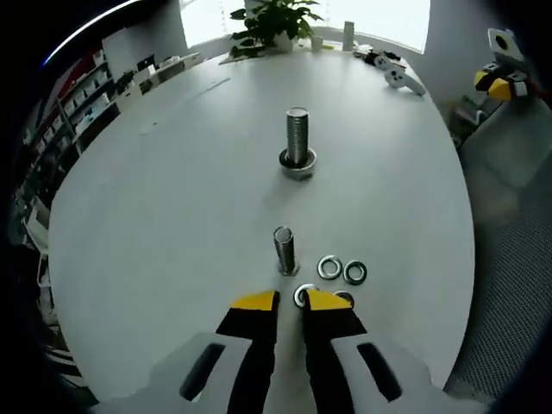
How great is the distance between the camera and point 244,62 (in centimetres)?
54.3

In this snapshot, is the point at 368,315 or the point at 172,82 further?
the point at 172,82

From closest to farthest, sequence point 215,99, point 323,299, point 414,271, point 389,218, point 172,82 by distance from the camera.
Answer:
1. point 323,299
2. point 414,271
3. point 389,218
4. point 215,99
5. point 172,82

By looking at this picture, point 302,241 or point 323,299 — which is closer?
point 323,299

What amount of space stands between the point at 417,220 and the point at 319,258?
0.107m

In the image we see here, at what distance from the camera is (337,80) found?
0.352 meters

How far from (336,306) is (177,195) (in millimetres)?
189

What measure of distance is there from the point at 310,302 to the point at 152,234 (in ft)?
0.555

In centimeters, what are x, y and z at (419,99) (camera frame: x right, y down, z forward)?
(36.2, -30.3, 33.0)

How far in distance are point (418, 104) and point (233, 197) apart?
0.469m

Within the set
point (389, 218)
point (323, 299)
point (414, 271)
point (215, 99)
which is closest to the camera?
point (323, 299)

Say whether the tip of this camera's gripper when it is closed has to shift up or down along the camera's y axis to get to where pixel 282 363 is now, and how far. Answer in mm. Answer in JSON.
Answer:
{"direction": "down", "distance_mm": 57}

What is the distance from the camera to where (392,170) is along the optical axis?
18.2 cm

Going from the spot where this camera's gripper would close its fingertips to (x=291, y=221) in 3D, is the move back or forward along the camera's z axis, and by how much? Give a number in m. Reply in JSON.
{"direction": "forward", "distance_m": 0.030}

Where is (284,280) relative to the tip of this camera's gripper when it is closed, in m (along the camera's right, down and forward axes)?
(0.000, 0.001, 0.004)

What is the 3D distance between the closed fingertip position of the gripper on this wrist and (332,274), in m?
0.036

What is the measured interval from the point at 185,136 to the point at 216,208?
0.169 metres

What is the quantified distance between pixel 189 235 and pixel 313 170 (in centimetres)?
13.9

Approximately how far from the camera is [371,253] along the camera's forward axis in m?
0.135

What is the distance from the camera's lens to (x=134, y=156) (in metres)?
0.238

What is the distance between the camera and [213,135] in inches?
9.19

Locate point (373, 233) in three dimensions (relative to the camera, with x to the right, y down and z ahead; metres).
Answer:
(0.074, 0.020, 0.144)

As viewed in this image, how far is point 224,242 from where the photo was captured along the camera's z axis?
14.6cm

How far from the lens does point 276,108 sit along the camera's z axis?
0.266m

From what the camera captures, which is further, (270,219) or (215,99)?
(215,99)

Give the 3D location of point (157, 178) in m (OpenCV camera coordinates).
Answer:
(-0.174, -0.043, 0.197)

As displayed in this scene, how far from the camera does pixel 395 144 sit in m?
0.209
